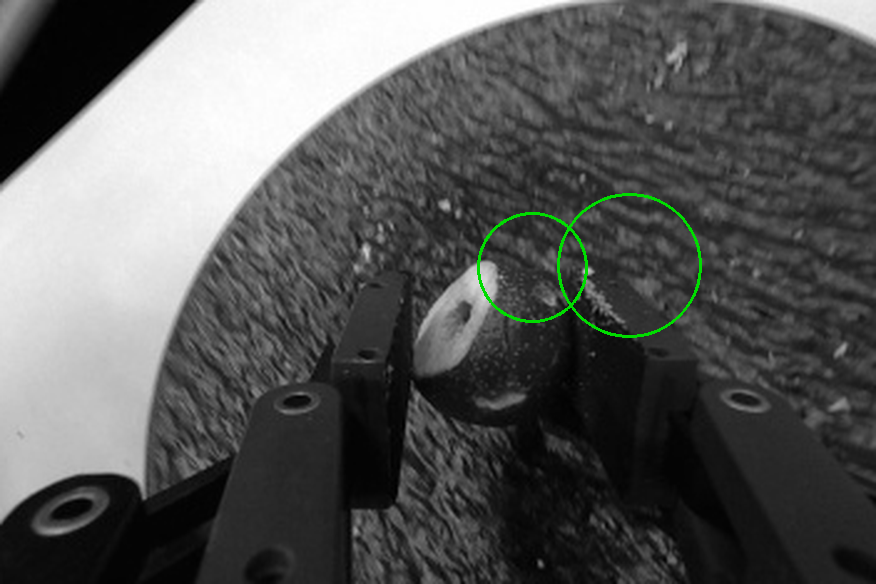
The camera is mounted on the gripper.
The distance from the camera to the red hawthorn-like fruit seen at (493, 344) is 9.0 cm.
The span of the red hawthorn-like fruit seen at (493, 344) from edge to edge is 2.6 cm.
